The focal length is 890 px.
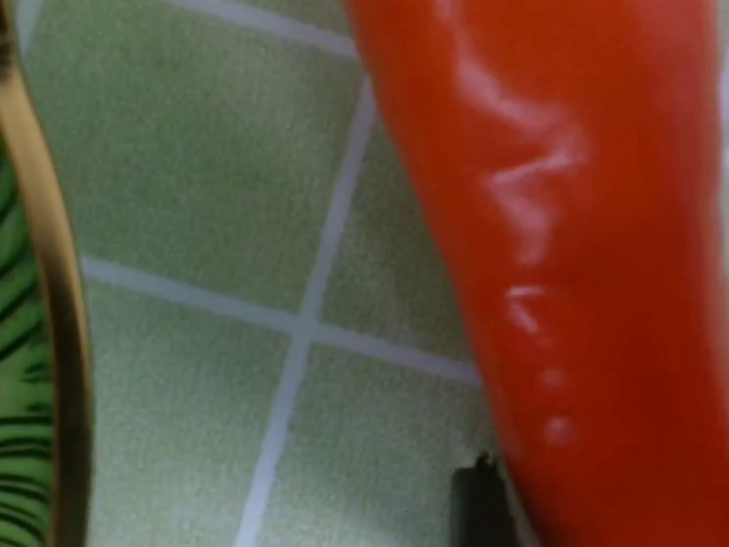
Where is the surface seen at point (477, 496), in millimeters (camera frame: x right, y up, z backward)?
(13, -25, -101)

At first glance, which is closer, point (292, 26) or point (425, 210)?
point (425, 210)

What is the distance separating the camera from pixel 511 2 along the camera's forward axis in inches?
3.67

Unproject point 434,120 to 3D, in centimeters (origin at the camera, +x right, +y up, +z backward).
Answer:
(0.8, 1.7, -9.9)

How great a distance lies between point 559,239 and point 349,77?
4.6 cm

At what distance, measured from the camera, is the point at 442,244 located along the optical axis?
4.27 inches

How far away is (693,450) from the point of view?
107mm

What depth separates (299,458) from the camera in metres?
0.127

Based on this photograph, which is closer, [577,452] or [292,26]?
[577,452]

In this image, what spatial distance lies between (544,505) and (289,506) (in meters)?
0.037

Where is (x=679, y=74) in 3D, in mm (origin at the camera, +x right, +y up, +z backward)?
(34, 21, -99)

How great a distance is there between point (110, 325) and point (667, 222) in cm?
7.5

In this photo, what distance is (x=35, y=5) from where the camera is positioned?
0.412 feet

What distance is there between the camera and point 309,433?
128mm

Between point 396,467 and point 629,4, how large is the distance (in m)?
0.069

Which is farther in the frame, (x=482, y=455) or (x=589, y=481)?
(x=482, y=455)

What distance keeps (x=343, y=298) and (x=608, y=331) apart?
1.60 inches

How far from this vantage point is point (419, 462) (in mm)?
129

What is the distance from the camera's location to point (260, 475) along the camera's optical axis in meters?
0.126

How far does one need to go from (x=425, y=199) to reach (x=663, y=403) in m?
0.036

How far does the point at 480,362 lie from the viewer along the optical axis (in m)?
0.111
